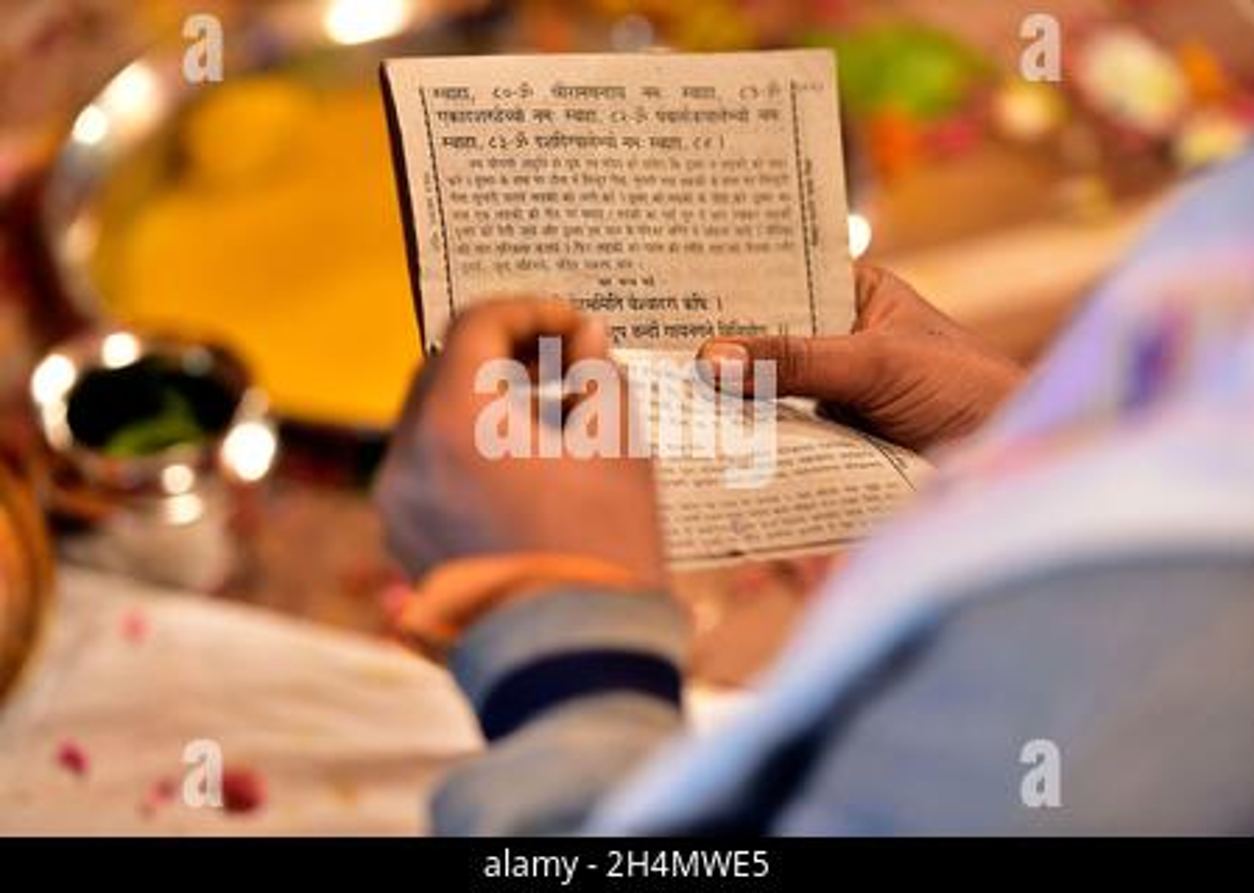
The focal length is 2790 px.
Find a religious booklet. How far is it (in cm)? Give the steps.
Location: (657, 258)
Edge pixels: (490, 57), (875, 520)
Size in pixels = sqrt((875 - 490)**2 + (520 - 57)**2) = 602 px
Actual size ~ 17.0 cm
Depth = focal length * actual size / size in pixels = 2790 * 17.0 / 602 = 78.8 cm
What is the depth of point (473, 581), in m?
0.738
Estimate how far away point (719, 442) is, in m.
0.780
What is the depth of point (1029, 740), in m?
0.674
